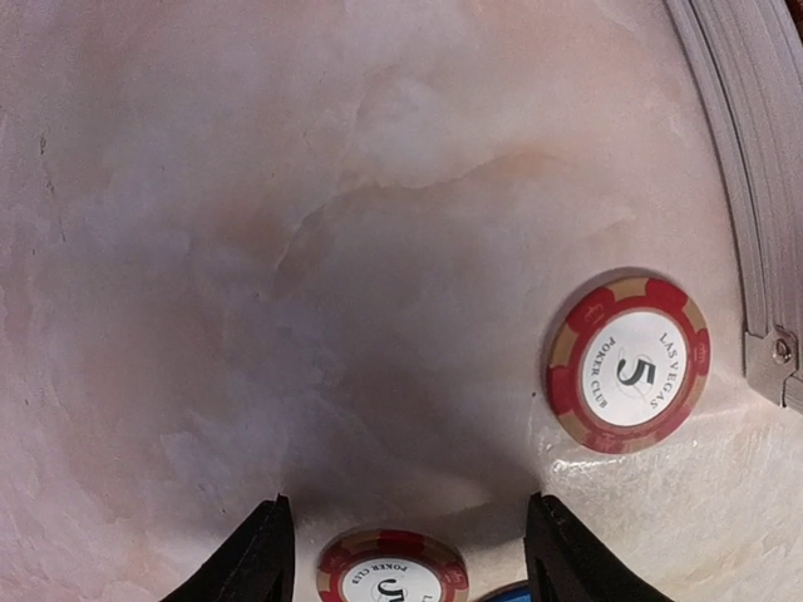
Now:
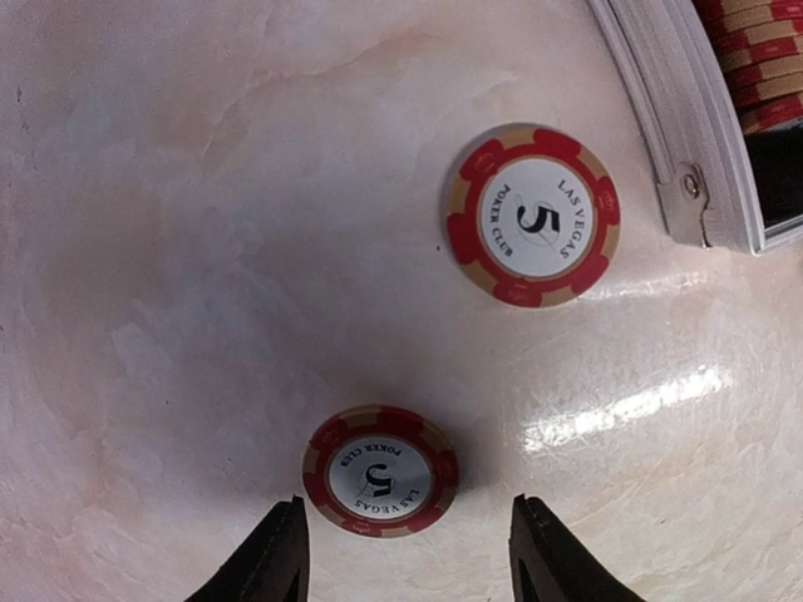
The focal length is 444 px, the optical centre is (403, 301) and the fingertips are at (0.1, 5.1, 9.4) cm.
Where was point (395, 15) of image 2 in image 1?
[514, 125]
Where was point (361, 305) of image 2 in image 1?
[447, 445]
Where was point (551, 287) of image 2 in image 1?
[634, 436]
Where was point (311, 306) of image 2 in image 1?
[393, 443]
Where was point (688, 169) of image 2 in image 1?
[784, 335]
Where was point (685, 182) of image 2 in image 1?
[777, 345]
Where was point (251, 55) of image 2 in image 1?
[339, 152]
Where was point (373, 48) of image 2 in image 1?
[486, 164]
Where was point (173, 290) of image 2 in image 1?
[236, 407]
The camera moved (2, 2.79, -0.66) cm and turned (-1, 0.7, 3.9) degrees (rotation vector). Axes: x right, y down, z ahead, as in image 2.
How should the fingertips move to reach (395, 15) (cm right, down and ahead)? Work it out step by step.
Match in image 1: (514, 125)
Lens distortion: noticeable, but triangulation still works here
Without the rotation = (514, 125) rotated by (1, -0.7, -3.9) degrees = (497, 109)
Disparity in x = 497 - 395 = 102 px
Pixels from centre = 497 - 403 = 94 px
Depth = (focal length · move right - pixels from centre · move ahead) / disparity = (444 · 2 - 94 · (-0.66)) / 102 = (888 - (-62.04)) / 102 = 950.04 / 102 = 9.3 cm
Right of the camera ≈ -0.2 cm
Down from the camera ≈ -7.0 cm
Offset = (right, down, depth) - fingertips = (-0.2, -7.0, 9.3) - (0.1, 5.1, 9.4) = (-0.3, -12.1, -0.1) cm
Would closing now pinch that exact spot? no
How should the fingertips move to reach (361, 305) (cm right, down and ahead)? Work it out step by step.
Match in image 1: (447, 445)
Lens distortion: small
Without the rotation = (447, 445) rotated by (1, -0.7, -3.9) degrees = (451, 433)
Disparity in y = 433 - 305 = 128 px
Pixels from centre = 433 - 301 = 132 px
Depth = (focal length · move down - pixels from centre · move ahead) / disparity = (444 · 2.79 - 132 · (-0.66)) / 128 = (1238.76 - (-87.12)) / 128 = 1325.88 / 128 = 10.4 cm
Right of the camera = (x - centre x) · depth / focal length = (361 - 403) · 10.4 / 444 = -1.0 cm
Down from the camera = (y - centre y) · depth / focal length = (305 - 301) · 10.4 / 444 = 0.1 cm
Offset = (right, down, depth) - fingertips = (-1.0, 0.1, 10.4) - (0.1, 5.1, 9.4) = (-1.1, -5.0, 1.0) cm
Would closing now pinch that exact spot? no
